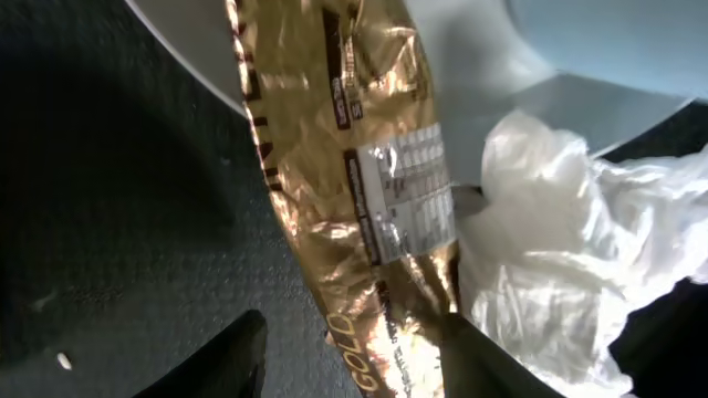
Input: Between the point at (349, 38) and the point at (89, 280), which is further from where the shot was taken?
Output: the point at (89, 280)
Input: For this image, determine the depth of the point at (322, 249). Roughly is fine.
Output: approximately 0.09 m
Input: Estimate the camera's range to the point at (73, 112). Roughly is fine.
Output: approximately 0.10 m
Input: How far away from the viewer does the point at (60, 17) sit? Roughly is fine.
Output: approximately 0.09 m
Input: Identify whichever of the point at (272, 360) and the point at (614, 259) lies farther from the camera.
Output: the point at (272, 360)
Input: What's the straight distance from the point at (73, 112) over to the point at (614, 259)? Roughly is fine.
Output: approximately 0.15 m
